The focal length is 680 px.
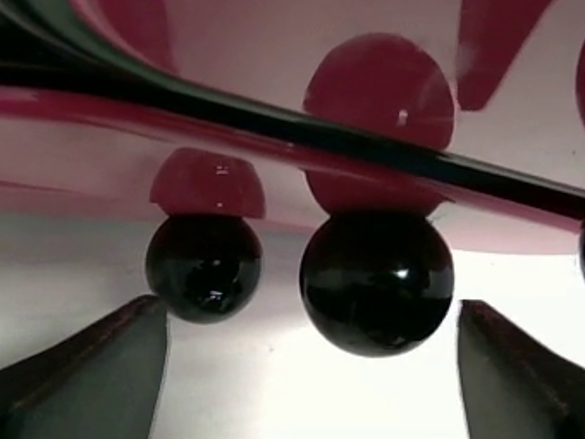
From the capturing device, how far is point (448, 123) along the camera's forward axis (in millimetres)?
81

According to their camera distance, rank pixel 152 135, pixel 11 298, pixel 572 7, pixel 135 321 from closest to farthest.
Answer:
pixel 572 7 → pixel 152 135 → pixel 135 321 → pixel 11 298

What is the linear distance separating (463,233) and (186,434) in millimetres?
111

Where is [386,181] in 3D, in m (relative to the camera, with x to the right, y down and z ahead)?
(0.014, -0.006, 0.101)

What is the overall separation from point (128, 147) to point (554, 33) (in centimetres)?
5.4

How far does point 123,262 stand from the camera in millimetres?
201

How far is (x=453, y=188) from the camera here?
104mm

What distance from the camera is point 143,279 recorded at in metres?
0.20

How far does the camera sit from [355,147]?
0.287 ft

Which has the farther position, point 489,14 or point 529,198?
point 529,198

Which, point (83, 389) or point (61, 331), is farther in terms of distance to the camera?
point (61, 331)

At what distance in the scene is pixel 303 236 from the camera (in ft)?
0.82

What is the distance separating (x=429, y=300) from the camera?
124mm

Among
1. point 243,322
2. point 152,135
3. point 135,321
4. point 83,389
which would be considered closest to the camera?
point 152,135

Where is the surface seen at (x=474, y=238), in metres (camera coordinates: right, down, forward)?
(0.045, 0.005, 0.163)

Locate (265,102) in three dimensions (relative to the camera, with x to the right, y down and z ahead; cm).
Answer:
(-0.3, -1.3, 7.4)

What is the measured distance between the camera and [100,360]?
11.0 centimetres

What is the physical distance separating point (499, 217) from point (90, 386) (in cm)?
7.9

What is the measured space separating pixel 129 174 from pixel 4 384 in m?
0.04

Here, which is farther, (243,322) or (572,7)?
(243,322)

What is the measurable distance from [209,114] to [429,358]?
0.24 m

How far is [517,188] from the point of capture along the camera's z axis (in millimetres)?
107

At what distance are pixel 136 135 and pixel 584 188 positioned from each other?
0.07 metres
